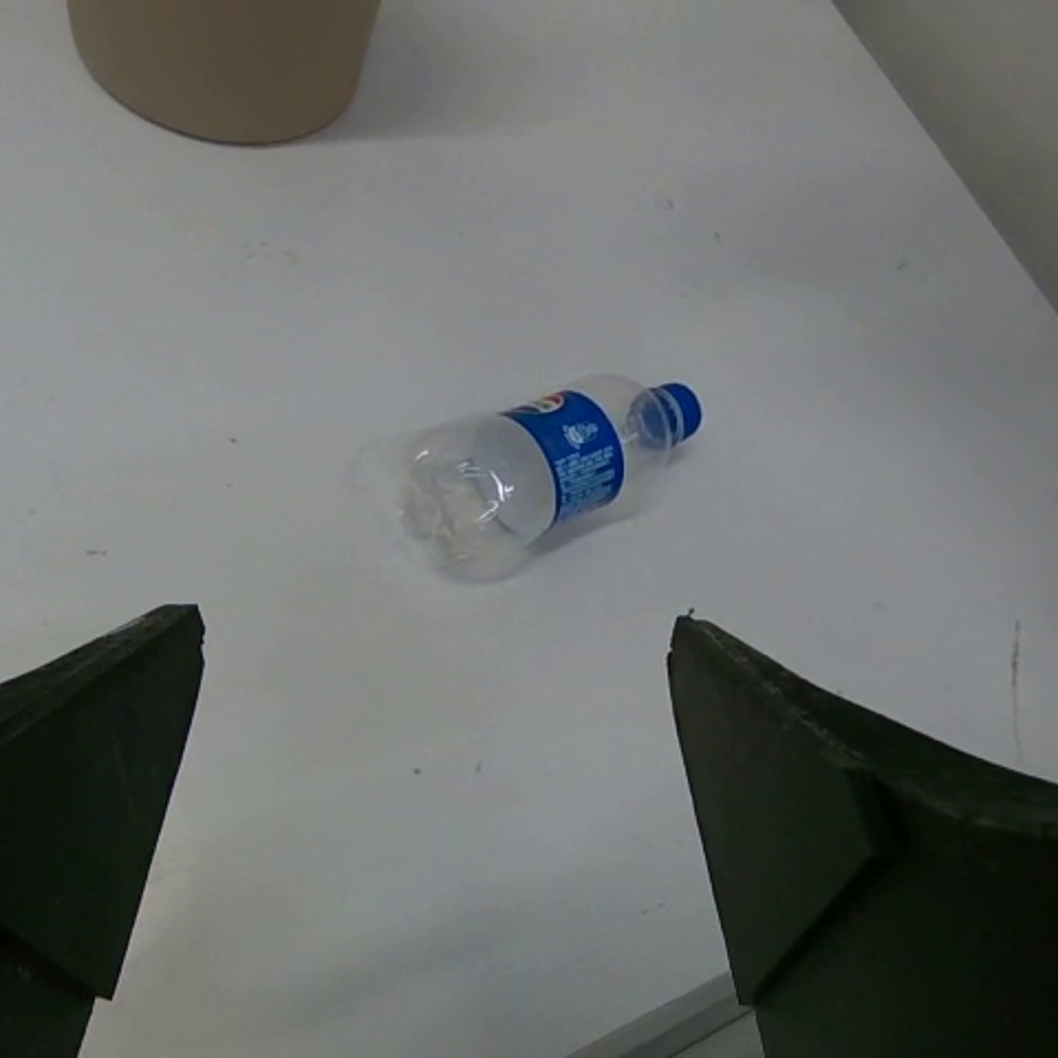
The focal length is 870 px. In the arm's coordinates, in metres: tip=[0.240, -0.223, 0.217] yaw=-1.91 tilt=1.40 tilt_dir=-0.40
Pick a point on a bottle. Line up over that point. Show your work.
Bottle: pixel (492, 483)
Spot straight below the gripper: (277, 835)
Gap right in the image ≈ 0.066 m
Gap up in the image ≈ 0.137 m
Image right, in the arm's axes = (cos(yaw), sin(yaw)) = (cos(-1.91), sin(-1.91)) = (-0.333, -0.943)
Image up, in the arm's axes = (-sin(yaw), cos(yaw)) = (0.943, -0.333)
Move = gap right × image right + gap up × image up = 0.066 × (-0.333, -0.943) + 0.137 × (0.943, -0.333) = (0.107, -0.108) m
New position = tip + move = (0.240, -0.223) + (0.107, -0.108) = (0.347, -0.331) m
Distance to move = √(0.107² + (-0.108)²) = 0.152 m
Lined up already (within 0.02 m)? 0.152 ≥ 0.02, so no
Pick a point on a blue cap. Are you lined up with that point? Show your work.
Blue cap: pixel (677, 397)
Spot straight below the gripper: (277, 835)
Gap right in the image ≈ 0.166 m
Gap up in the image ≈ 0.211 m
Image right, in the arm's axes = (cos(yaw), sin(yaw)) = (cos(-1.91), sin(-1.91)) = (-0.333, -0.943)
Image up, in the arm's axes = (-sin(yaw), cos(yaw)) = (0.943, -0.333)
Move = gap right × image right + gap up × image up = 0.166 × (-0.333, -0.943) + 0.211 × (0.943, -0.333) = (0.144, -0.227) m
New position = tip + move = (0.240, -0.223) + (0.144, -0.227) = (0.384, -0.450) m
Distance to move = √(0.144² + (-0.227)²) = 0.269 m
Lined up (within 0.02 m)? 0.269 ≥ 0.02, so no
